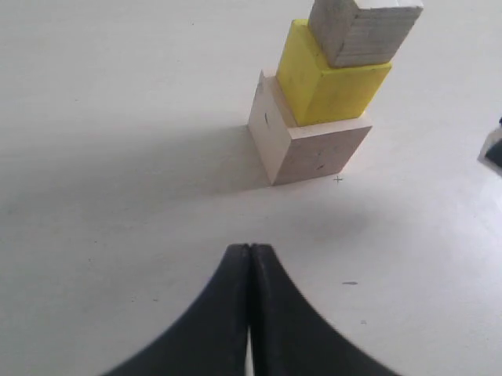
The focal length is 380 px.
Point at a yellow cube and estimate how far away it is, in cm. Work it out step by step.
Position in the image: (323, 93)
Endpoints: (281, 61), (366, 105)
Size in pixels = √((366 - 281)² + (105 - 61)²) = 96 px
Real size ≈ 8.1 cm
Depth = focal length · real size / size in pixels = 380 · 8.1 / 96 = 32.1 cm
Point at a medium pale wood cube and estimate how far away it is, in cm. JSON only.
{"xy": [296, 153], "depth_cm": 33.6}
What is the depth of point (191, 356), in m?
0.062
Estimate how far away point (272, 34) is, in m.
0.508
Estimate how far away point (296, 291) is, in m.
0.087
